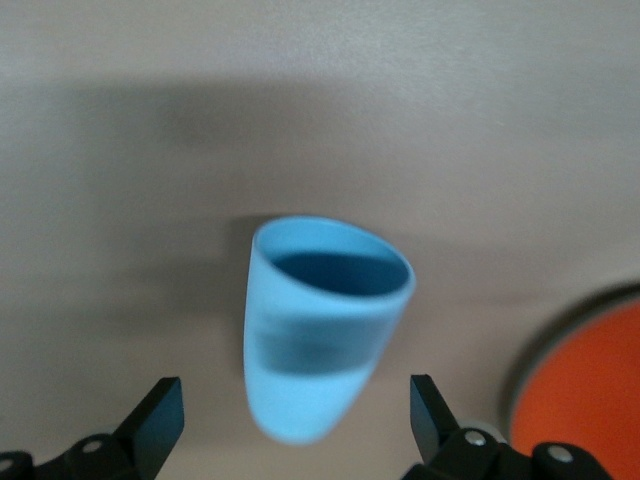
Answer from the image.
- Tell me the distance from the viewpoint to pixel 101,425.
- around 26.7 centimetres
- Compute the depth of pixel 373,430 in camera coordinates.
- around 27.4 centimetres
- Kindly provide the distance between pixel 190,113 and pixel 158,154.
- around 2.8 centimetres
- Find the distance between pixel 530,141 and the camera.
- around 20.0 centimetres
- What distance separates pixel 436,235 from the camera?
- around 21.9 centimetres
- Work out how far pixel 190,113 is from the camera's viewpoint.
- around 19.2 centimetres
